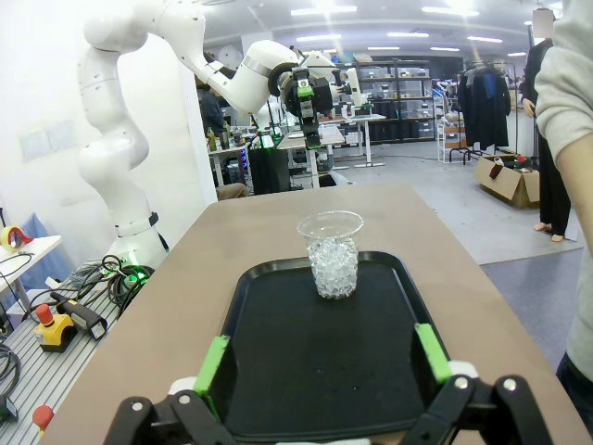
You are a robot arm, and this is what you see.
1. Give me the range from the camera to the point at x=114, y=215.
31.8 in.
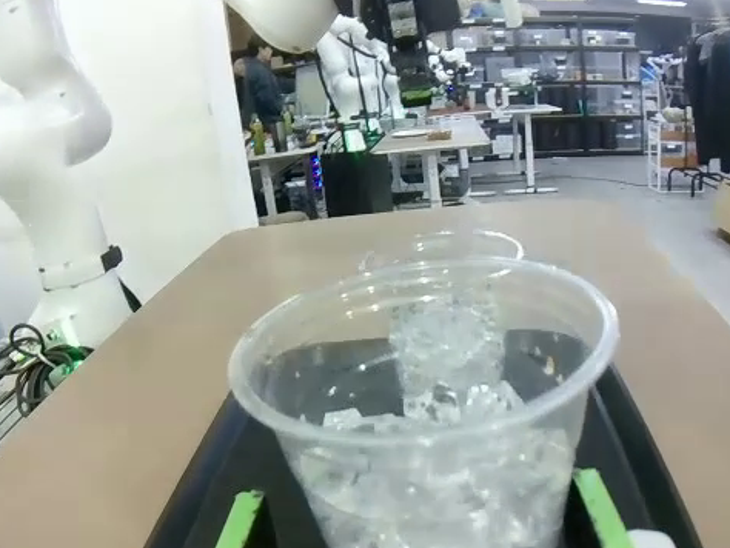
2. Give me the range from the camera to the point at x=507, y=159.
210.7 in.
